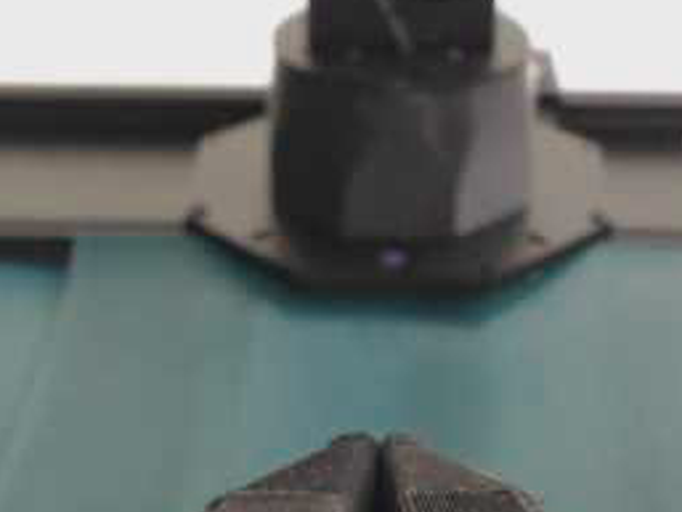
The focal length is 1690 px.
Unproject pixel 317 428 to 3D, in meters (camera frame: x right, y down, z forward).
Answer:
(-0.010, 0.074, 0.726)

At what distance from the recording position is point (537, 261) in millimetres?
834

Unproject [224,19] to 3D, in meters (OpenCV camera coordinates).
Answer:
(-0.101, -0.205, 1.501)

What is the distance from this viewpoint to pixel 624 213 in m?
0.909

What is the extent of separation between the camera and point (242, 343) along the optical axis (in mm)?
794

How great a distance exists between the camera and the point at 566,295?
0.827 metres

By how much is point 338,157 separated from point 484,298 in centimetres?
9.9

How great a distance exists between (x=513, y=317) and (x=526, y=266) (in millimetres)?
33

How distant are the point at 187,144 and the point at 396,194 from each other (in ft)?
0.713

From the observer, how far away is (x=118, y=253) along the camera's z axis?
87.8cm

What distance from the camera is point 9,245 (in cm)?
88.3

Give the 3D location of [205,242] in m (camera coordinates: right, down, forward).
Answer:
(-0.070, -0.007, 0.886)

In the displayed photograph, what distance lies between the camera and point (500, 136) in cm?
83.0

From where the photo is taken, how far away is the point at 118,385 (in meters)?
0.761

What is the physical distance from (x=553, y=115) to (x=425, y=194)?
0.714ft

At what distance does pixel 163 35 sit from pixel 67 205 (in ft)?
1.994

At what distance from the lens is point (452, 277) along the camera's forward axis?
815 mm

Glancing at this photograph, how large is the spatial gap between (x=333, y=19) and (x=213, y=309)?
15.0 cm
